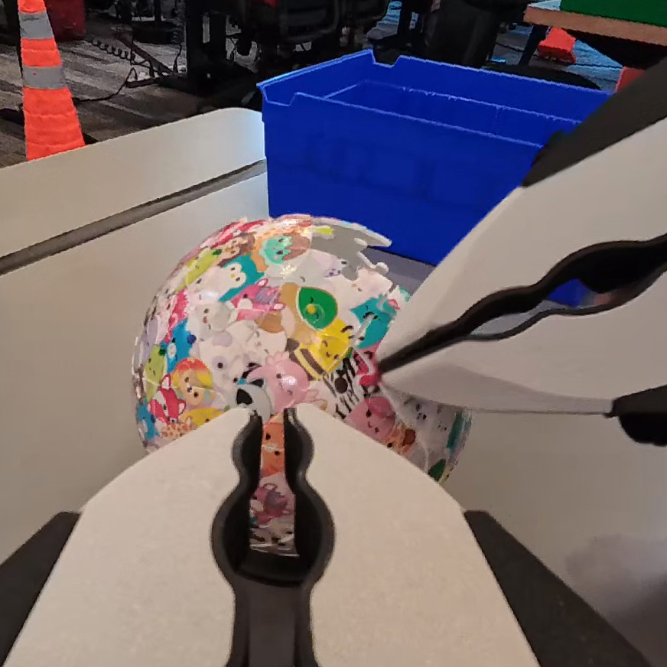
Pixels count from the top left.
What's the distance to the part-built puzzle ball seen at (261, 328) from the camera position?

Depth: 18 cm.

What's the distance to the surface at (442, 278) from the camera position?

Depth: 17 cm.

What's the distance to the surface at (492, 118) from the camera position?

Depth: 65 cm.

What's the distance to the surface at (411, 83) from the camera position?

Depth: 67 cm.

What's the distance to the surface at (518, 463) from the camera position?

Depth: 32 cm.

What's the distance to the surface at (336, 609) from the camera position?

Depth: 7 cm.

